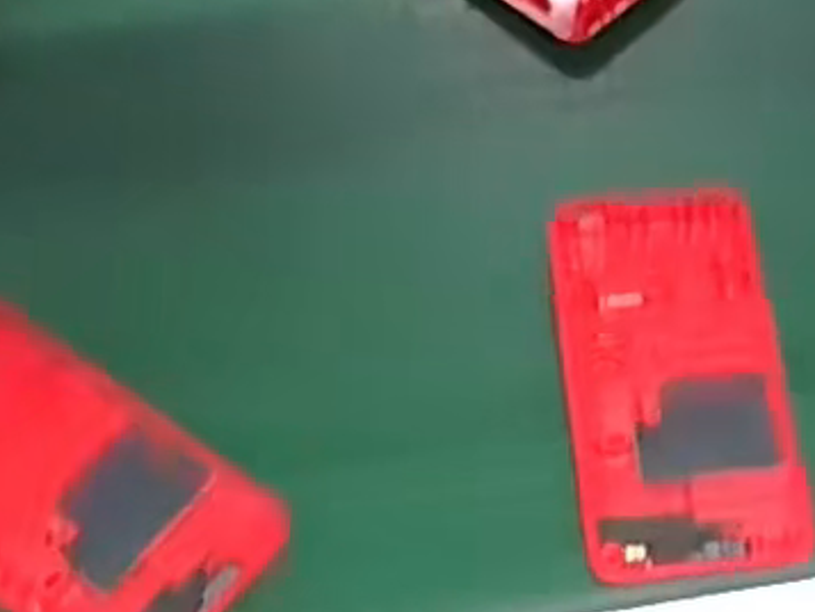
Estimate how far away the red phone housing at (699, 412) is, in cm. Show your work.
Edge pixels: (651, 192), (701, 578)
Actual span ~ 11.3 cm
Span in the image = sqrt((701 - 651)**2 + (578 - 192)**2) = 389 px
Focal length ~ 1400 px
Distance = focal length * actual span / span in the image = 1400 * 11.3 / 389 = 40.7 cm
